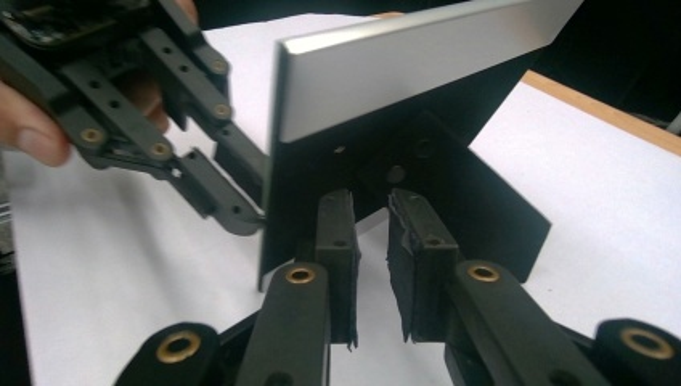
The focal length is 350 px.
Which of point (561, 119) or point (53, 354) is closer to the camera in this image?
point (53, 354)

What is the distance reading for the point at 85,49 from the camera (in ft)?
0.45

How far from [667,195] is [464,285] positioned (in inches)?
13.33

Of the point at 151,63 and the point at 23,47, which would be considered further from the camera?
the point at 151,63

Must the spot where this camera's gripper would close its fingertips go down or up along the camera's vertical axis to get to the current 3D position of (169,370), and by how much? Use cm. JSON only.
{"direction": "down", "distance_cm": 2.0}

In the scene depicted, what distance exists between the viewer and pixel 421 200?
0.308 ft

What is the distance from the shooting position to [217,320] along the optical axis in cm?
18.5

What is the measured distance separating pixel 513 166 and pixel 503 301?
10.84 inches

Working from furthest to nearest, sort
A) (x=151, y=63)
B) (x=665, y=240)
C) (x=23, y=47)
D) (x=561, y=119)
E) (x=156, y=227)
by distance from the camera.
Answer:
(x=561, y=119) > (x=665, y=240) > (x=156, y=227) > (x=151, y=63) > (x=23, y=47)

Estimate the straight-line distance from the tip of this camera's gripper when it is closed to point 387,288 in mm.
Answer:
110

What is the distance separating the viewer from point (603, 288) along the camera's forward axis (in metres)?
0.22

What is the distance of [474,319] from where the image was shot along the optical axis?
0.197ft

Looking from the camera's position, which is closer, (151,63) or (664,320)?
(151,63)

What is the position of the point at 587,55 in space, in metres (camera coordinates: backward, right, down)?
(-1.365, 0.974, -0.540)

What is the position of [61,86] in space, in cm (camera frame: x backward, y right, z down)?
(-12.6, -10.1, -3.9)

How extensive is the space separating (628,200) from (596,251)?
3.11 inches

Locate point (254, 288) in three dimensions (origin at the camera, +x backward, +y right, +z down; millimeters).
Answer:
(-201, -49, 55)

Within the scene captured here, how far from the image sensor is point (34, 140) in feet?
0.45

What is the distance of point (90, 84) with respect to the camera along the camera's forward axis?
132 millimetres

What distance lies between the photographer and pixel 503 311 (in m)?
0.06

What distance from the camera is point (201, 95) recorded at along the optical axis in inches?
5.96

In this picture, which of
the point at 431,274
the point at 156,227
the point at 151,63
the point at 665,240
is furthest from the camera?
the point at 665,240

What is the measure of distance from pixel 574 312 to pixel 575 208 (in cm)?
10.0

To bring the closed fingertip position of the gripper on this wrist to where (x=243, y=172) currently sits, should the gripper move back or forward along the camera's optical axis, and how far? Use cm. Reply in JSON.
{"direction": "forward", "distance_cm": 4.5}

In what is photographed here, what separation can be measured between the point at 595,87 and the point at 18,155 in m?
1.70

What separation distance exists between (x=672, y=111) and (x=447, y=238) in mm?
1719

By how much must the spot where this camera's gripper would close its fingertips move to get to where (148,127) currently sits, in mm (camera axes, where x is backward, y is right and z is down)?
(-22, -83, -32)
